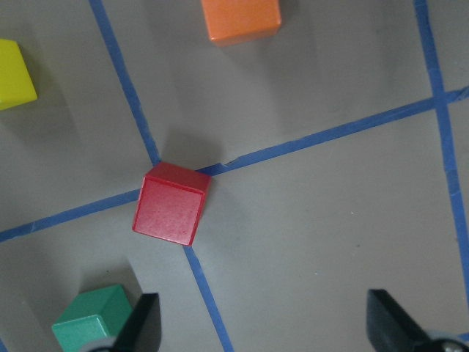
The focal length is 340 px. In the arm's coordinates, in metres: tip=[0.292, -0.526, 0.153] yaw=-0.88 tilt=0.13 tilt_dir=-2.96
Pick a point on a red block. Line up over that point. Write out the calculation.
Red block: pixel (173, 192)
Spot straight below the gripper: (259, 206)
Error right in the image ≈ -0.066 m
Error up in the image ≈ 0.026 m
Image right, in the arm's axes = (cos(yaw), sin(yaw)) = (cos(-0.88), sin(-0.88)) = (0.637, -0.771)
Image up, in the arm's axes = (-sin(yaw), cos(yaw)) = (0.771, 0.637)
Move = error right * image right + error up * image up = -0.066 * (0.637, -0.771) + 0.026 * (0.771, 0.637) = (-0.022, 0.067) m
Target = tip + move = (0.292, -0.526) + (-0.022, 0.067) = (0.270, -0.459) m
Distance to move = sqrt((-0.022)^2 + 0.067^2) = 0.071 m
Lined up to begin with (within 0.02 m)? 0.071 >= 0.02, so no
